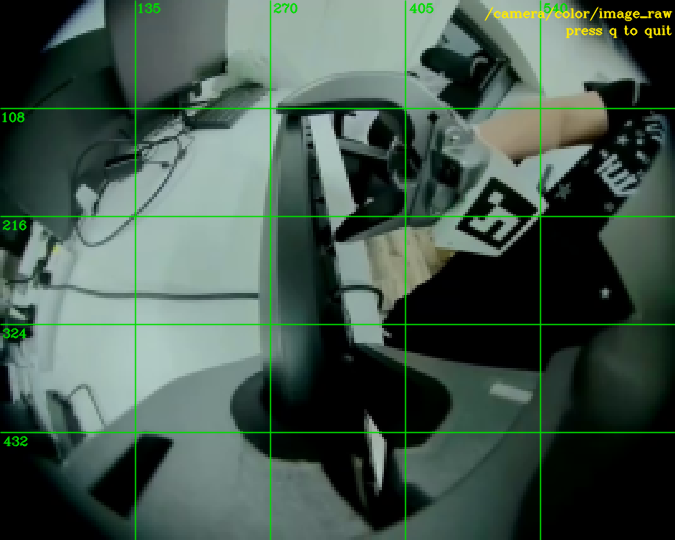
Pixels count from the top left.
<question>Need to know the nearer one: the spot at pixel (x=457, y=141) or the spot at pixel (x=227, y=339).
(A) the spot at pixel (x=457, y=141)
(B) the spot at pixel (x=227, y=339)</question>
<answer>A</answer>
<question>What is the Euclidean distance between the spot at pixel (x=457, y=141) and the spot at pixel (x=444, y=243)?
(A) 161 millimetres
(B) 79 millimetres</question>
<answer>B</answer>
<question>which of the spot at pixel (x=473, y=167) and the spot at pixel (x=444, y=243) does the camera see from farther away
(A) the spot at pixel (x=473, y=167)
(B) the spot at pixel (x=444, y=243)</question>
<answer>B</answer>
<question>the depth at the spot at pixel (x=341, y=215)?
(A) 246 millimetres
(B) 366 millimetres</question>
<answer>A</answer>
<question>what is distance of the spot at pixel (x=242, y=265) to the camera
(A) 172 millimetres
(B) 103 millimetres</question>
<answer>A</answer>
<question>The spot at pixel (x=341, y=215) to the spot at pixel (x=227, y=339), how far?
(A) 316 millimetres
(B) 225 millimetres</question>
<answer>B</answer>
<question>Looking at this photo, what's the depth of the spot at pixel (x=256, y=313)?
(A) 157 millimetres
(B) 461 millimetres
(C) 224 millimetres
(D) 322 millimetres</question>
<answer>A</answer>
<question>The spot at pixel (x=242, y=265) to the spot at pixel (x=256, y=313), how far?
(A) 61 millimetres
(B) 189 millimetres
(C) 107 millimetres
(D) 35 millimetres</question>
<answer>A</answer>
